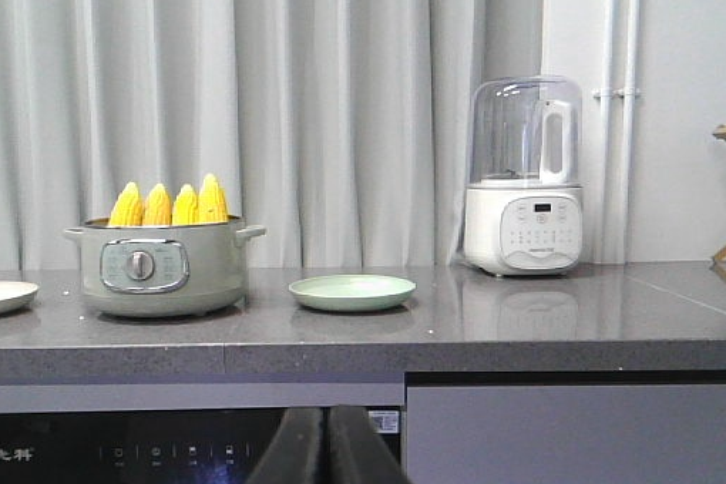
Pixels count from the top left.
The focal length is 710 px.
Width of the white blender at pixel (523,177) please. about 21.4 cm
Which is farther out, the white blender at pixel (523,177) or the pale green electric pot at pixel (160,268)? the white blender
